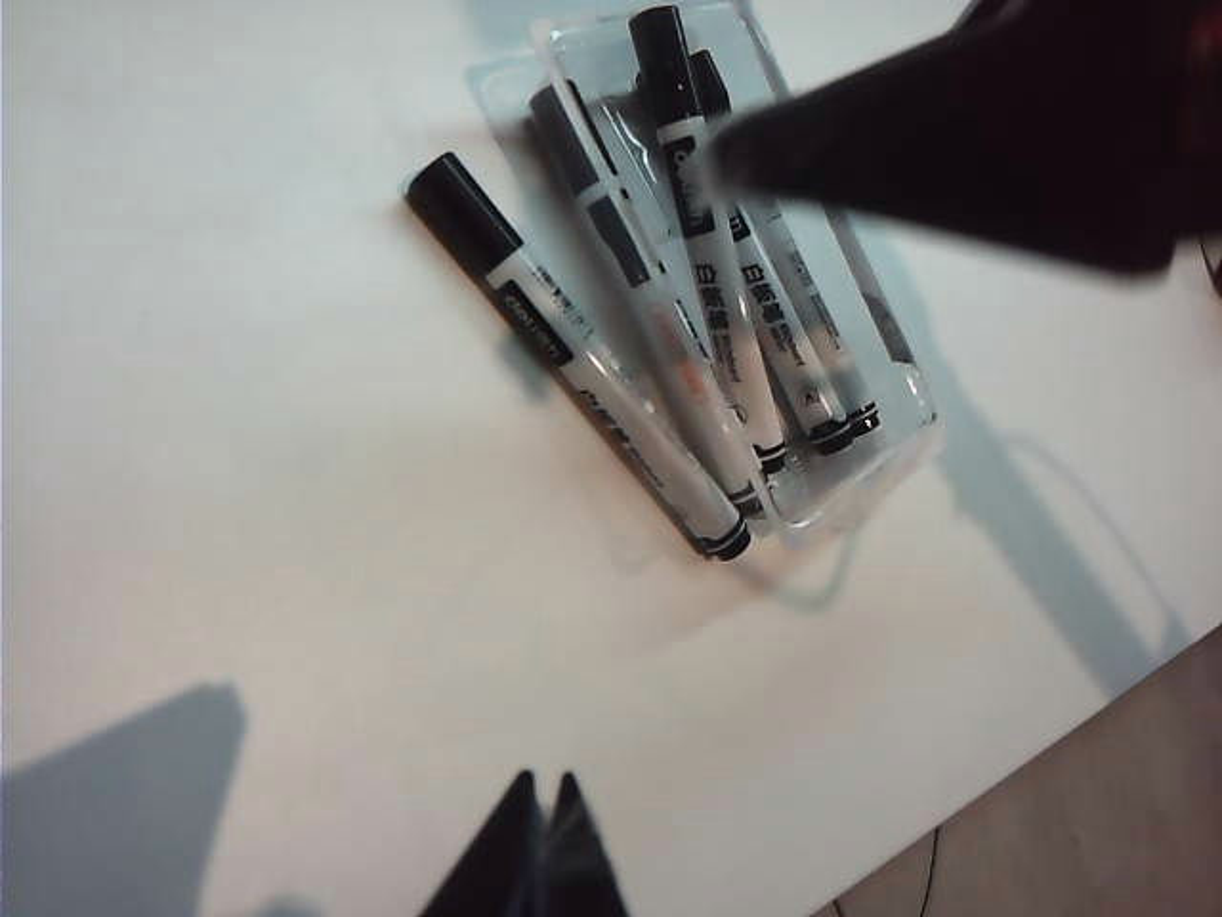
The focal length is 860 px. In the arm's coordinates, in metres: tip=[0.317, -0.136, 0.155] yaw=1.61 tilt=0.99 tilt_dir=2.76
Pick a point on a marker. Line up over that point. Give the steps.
Marker: pixel (443, 195)
Where the gripper would land: (286, 791)
Error right in the picture ≈ 0.012 m
Error up in the picture ≈ 0.151 m
Picture right, in the arm's axes = (cos(yaw), sin(yaw)) = (cos(1.61), sin(1.61)) = (-0.039, 0.999)
Picture up, in the arm's axes = (-sin(yaw), cos(yaw)) = (-0.999, -0.039)
Move = error right × picture right + error up × picture up = 0.012 × (-0.039, 0.999) + 0.151 × (-0.999, -0.039) = (-0.151, 0.006) m
Goal = tip + move = (0.317, -0.136) + (-0.151, 0.006) = (0.166, -0.130) m
Distance to move = √((-0.151)² + 0.006²) = 0.151 m
Already lined up (within 0.02 m)? 0.151 ≥ 0.02, so no
